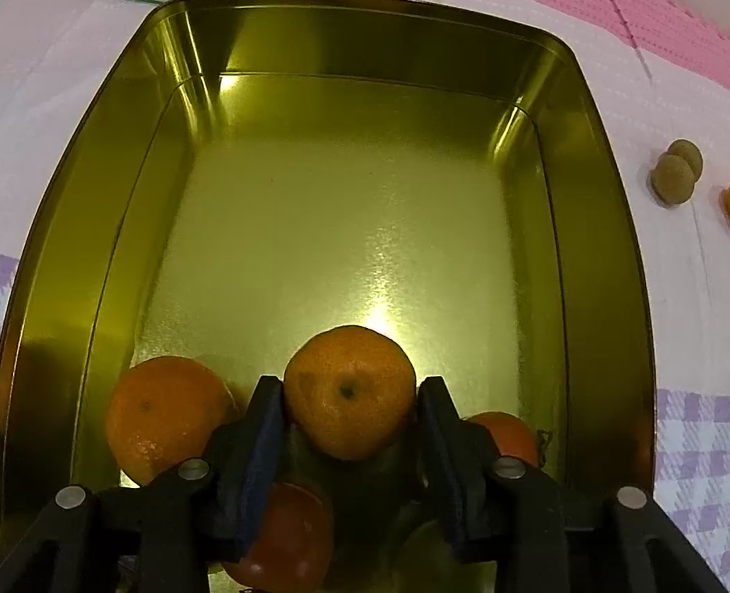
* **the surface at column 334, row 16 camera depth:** 141 millimetres
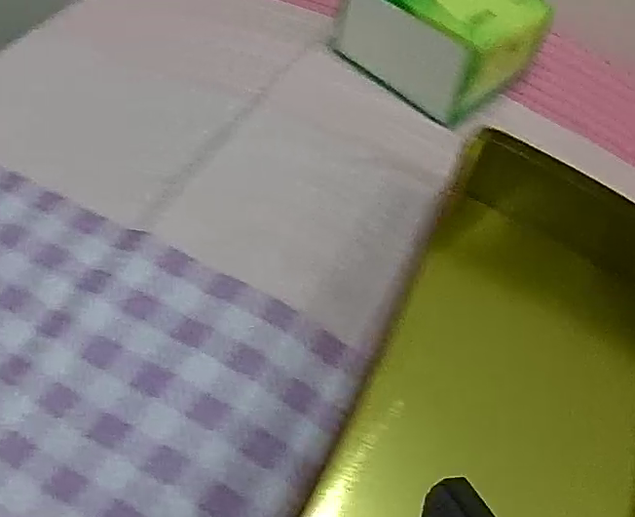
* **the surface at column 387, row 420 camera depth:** 231 millimetres
